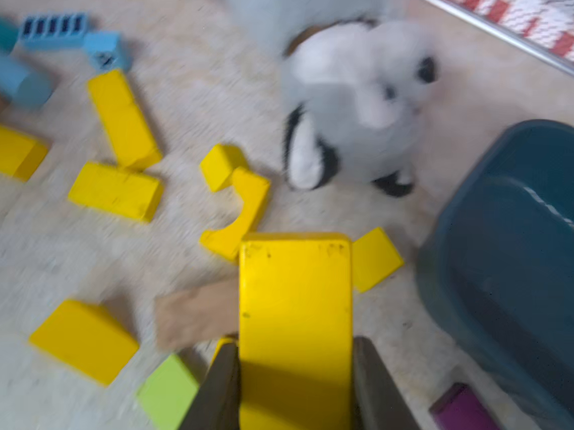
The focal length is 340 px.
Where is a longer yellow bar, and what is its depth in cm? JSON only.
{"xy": [294, 268], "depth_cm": 8.5}
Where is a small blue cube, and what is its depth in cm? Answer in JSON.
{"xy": [109, 58], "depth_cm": 30.5}
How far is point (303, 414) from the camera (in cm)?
8.1
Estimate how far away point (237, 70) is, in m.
0.33
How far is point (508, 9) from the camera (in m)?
0.40
